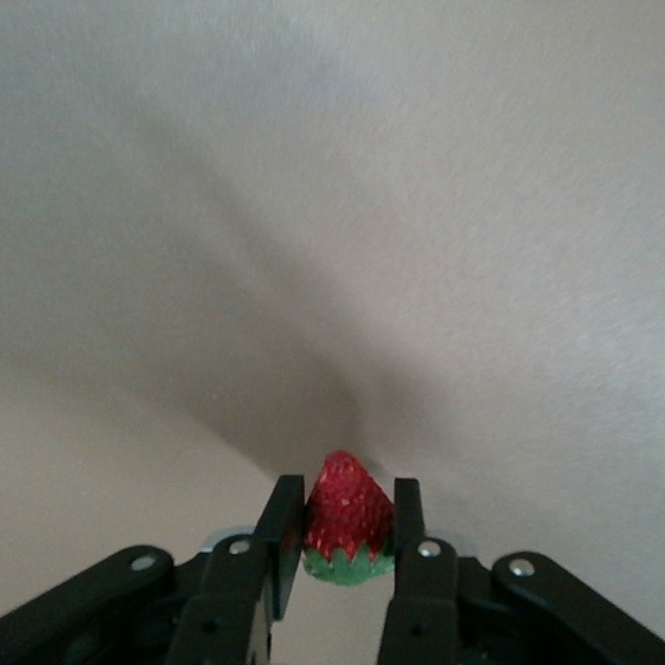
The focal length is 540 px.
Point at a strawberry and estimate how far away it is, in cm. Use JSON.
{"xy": [348, 546], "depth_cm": 13.7}
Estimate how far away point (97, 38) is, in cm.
16.1
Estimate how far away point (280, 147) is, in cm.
16.6
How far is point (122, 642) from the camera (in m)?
0.105
